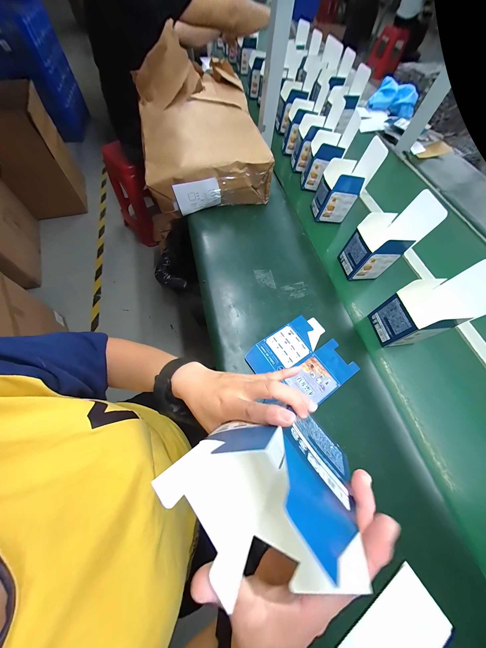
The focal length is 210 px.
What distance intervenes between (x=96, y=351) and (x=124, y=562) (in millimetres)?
234

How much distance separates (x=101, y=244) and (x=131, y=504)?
1613 mm

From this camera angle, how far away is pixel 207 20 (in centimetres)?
66.1

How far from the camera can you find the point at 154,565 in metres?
0.186

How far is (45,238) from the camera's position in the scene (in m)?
1.239

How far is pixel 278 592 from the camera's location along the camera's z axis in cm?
14.4

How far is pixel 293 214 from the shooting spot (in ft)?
2.027

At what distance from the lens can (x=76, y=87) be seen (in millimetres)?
1498

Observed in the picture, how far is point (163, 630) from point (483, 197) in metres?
1.220

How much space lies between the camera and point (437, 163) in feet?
2.640

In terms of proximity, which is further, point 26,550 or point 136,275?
point 136,275

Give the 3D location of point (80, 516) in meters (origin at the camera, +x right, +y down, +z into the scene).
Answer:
(-0.130, 0.155, 0.168)

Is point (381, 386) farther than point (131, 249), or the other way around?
point (131, 249)

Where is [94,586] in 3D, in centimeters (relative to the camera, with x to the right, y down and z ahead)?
(-10.9, 19.3, 15.3)

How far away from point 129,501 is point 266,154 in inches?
26.73

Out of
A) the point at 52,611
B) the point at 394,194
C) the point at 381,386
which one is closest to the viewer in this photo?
the point at 52,611

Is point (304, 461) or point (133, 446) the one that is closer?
point (304, 461)

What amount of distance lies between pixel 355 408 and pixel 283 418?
307mm

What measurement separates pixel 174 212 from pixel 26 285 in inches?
46.20

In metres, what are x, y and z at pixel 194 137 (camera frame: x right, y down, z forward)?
(-0.128, -0.492, 0.552)

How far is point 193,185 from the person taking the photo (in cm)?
51.9

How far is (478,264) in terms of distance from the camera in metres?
0.339

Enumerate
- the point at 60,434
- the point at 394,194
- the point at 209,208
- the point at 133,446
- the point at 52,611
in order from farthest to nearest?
the point at 394,194
the point at 209,208
the point at 133,446
the point at 60,434
the point at 52,611
